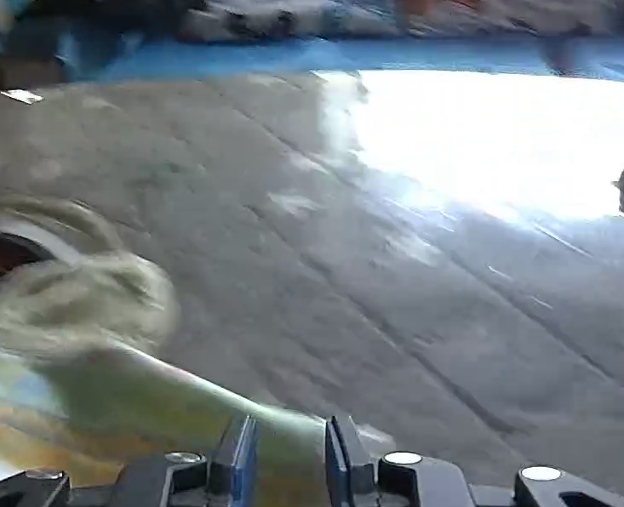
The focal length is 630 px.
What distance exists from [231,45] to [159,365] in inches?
59.06

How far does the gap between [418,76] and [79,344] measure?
33.1 cm

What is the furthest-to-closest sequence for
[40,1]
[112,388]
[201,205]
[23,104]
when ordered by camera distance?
[40,1] > [23,104] > [201,205] > [112,388]

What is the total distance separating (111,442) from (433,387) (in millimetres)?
114

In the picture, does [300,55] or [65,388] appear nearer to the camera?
[65,388]

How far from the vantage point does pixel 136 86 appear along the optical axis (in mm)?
509

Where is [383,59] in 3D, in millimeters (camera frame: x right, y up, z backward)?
(167, 448, -1411)

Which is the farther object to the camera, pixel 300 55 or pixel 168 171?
pixel 300 55

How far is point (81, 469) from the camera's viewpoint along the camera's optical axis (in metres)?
0.178

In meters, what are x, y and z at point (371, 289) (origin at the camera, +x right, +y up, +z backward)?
(0.025, -0.015, -0.269)

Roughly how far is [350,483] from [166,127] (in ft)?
1.217

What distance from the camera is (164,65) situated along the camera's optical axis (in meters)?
1.501

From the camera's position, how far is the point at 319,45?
1.515 m

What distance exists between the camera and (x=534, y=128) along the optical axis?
383 millimetres

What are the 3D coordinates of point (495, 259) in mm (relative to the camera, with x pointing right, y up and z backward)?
(83, -2, -279)

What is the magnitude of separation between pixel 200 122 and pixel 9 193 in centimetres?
14.0

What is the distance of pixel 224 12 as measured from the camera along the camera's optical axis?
1624mm

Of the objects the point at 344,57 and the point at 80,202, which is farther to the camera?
the point at 344,57

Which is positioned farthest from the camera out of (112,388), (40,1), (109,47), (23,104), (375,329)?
(109,47)

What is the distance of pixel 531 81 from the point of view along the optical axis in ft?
1.462

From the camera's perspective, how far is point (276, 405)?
0.718 feet

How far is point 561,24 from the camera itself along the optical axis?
1.514 meters

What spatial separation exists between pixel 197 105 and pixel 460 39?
122.0 cm
